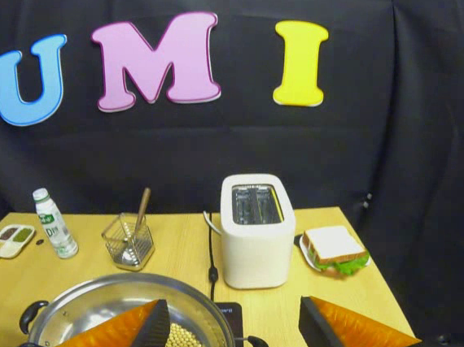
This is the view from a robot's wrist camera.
Query: Holding the camera still, in which sideways direction must the plate at pixel x=308, y=258 be moved to be centred in the image?
Result: left
Query: Is the gripper opening of 70mm wide enough to fit around the toaster?
Result: No.
Query: Please state how far the plate at pixel x=308, y=258 has to travel left/right, up/down and forward/back, in directions relative to the camera, to get to the toaster at pixel x=256, y=228. Give it in mm. No need to be exact.
Result: left 131; up 102; back 124
